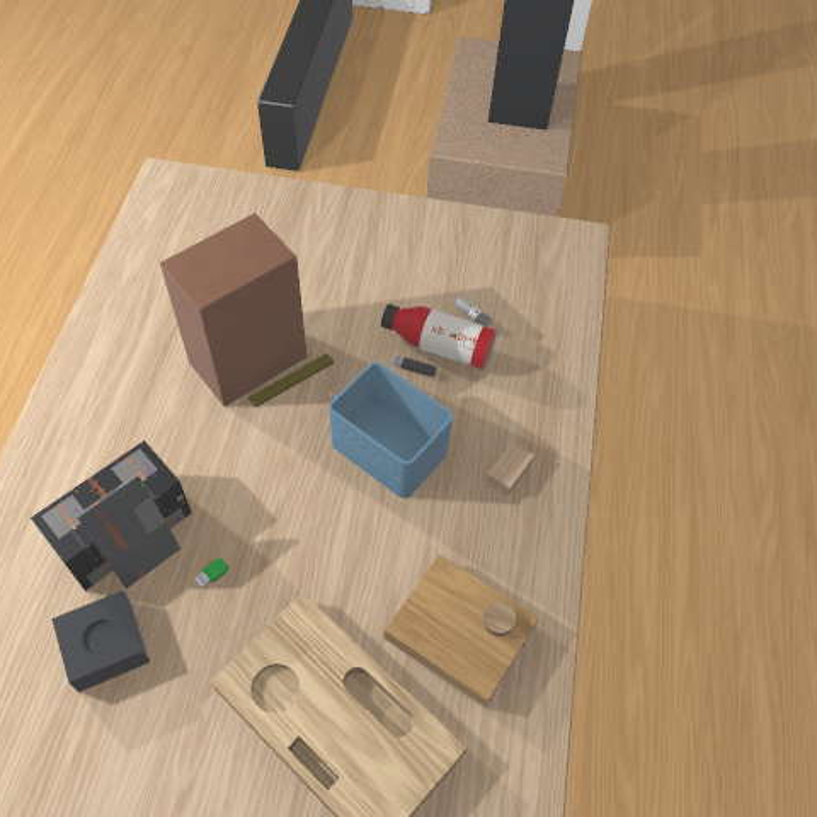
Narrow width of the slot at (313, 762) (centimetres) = 1.5
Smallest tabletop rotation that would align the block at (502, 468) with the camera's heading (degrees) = 32
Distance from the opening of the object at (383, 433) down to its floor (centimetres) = 7.6
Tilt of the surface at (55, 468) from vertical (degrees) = 90
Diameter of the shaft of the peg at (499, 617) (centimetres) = 3.2
